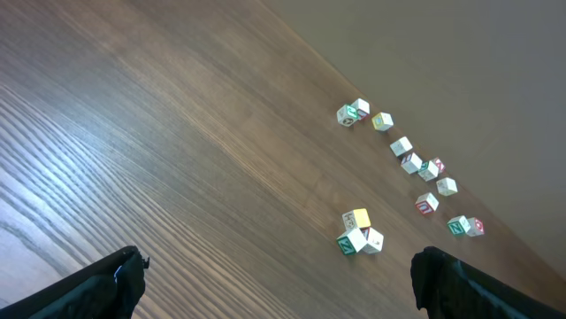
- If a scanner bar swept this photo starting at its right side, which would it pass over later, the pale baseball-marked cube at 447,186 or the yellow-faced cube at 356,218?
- the yellow-faced cube
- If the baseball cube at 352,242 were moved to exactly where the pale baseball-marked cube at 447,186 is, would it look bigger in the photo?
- no
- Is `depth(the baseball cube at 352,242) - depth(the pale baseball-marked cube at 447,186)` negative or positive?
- negative
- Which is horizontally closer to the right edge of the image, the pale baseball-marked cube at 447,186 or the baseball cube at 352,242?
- the pale baseball-marked cube
